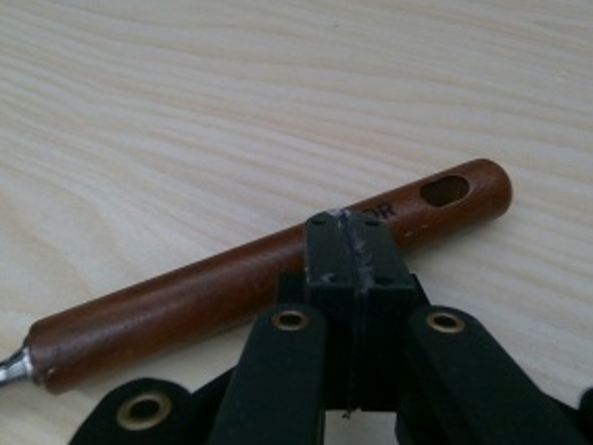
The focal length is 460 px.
> Let me check the distance from point (159, 59) to point (174, 425).
[A] 163 mm [B] 110 mm
[A]
> Which one is less deep in the scene, point (502, 427) or point (170, 214)?
[A] point (502, 427) [B] point (170, 214)
[A]
> What's the straight distance from point (502, 427) over to point (583, 283)?
[A] 215 mm [B] 330 mm [C] 91 mm [D] 140 mm
[C]
